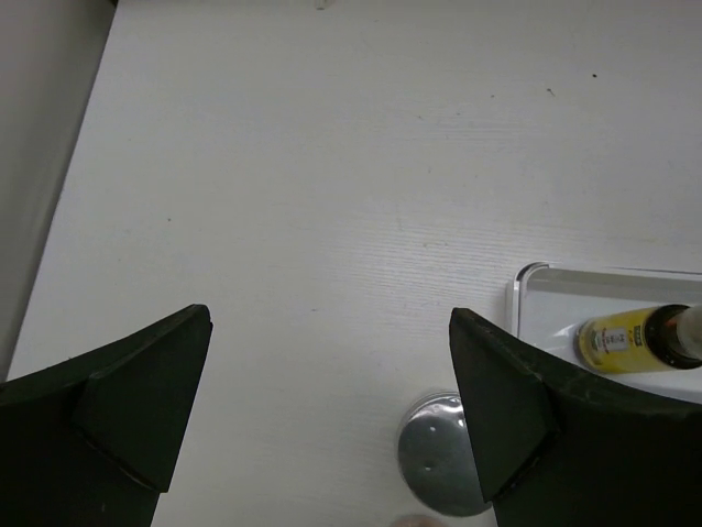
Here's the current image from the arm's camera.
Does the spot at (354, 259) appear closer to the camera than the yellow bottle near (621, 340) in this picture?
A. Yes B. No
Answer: B.
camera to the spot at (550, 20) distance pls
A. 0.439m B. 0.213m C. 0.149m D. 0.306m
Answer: A.
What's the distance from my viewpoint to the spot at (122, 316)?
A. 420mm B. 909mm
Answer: A.
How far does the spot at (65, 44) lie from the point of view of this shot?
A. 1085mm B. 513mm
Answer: B.
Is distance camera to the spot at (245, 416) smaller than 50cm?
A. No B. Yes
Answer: B.
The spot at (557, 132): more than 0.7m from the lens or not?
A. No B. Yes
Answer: A.
